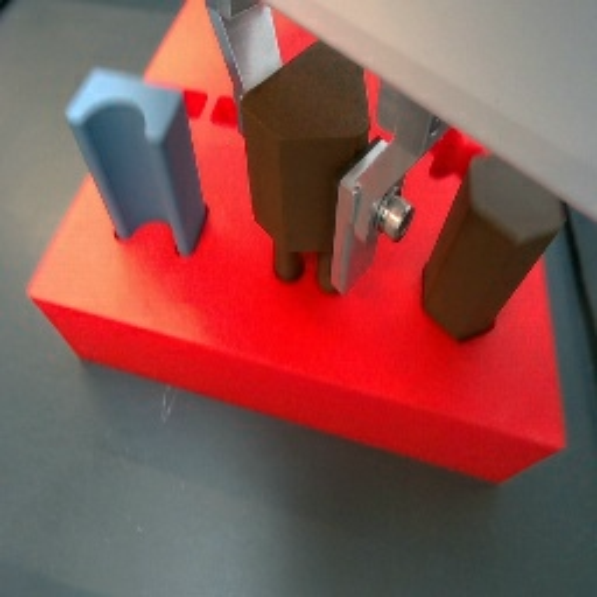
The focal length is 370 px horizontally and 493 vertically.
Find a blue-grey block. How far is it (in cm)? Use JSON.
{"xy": [134, 136], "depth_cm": 14.7}
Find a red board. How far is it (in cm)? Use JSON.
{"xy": [367, 364], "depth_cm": 15.1}
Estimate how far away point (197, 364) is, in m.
0.17
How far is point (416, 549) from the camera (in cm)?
16.7
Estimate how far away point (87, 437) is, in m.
0.18
